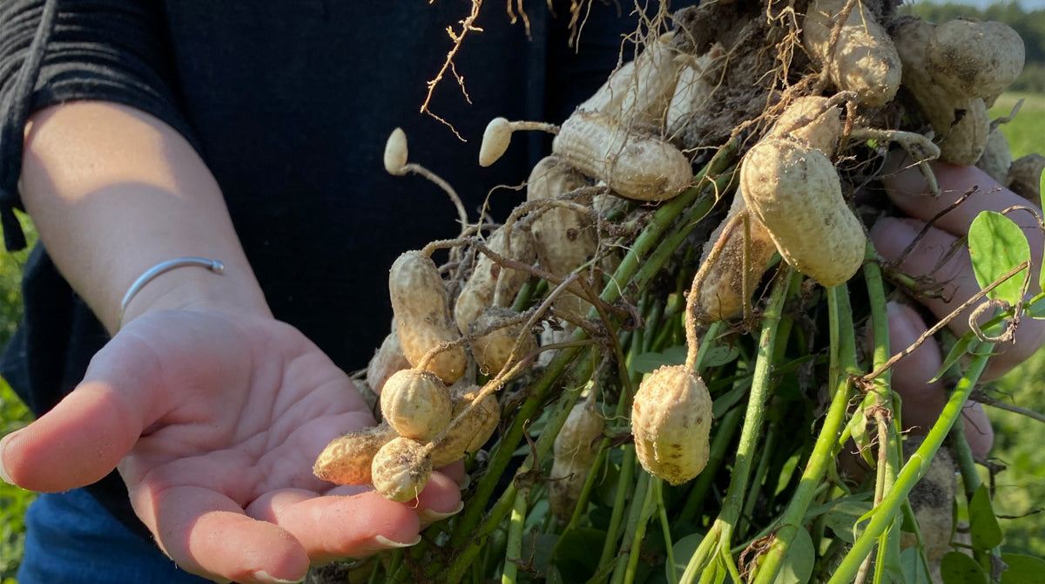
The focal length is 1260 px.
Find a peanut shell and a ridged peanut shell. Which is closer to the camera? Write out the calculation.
Peanut shell: pixel (803, 208), depth: about 28.1 cm
Ridged peanut shell: pixel (562, 225), depth: about 35.7 cm
Compare the depths: 28.1 < 35.7
Closer: peanut shell
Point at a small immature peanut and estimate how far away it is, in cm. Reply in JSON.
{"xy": [424, 315], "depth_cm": 33.3}
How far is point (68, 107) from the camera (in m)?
0.441
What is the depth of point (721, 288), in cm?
31.0
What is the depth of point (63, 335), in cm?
48.6
